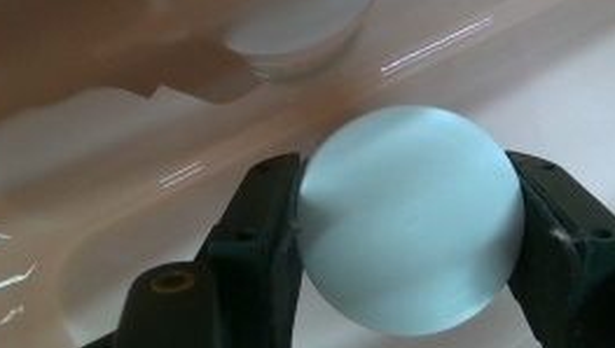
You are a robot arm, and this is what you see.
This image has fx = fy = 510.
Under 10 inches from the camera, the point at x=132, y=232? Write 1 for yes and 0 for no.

1

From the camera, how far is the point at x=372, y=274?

3.5 inches

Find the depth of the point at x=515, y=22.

5.4 inches

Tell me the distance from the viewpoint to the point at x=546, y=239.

3.1 inches

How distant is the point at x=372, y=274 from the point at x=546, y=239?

1.2 inches

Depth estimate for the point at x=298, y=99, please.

5.4 inches

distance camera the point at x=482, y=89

5.5 inches

